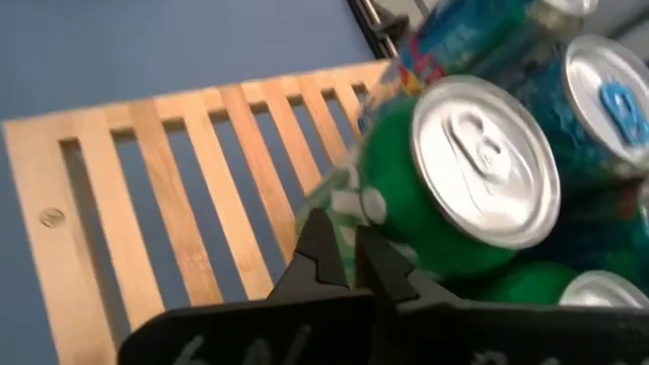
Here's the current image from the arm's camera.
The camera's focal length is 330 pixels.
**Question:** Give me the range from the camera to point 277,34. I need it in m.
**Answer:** From the lens, point 277,34 is about 0.445 m away.

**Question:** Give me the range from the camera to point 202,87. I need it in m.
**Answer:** From the lens, point 202,87 is about 0.379 m away.

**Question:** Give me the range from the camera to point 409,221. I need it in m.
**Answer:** From the lens, point 409,221 is about 0.094 m away.

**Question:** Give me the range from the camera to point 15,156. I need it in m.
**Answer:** From the lens, point 15,156 is about 0.162 m away.

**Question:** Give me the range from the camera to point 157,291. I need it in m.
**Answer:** From the lens, point 157,291 is about 0.163 m away.

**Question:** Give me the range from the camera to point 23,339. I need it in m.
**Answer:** From the lens, point 23,339 is about 0.254 m away.

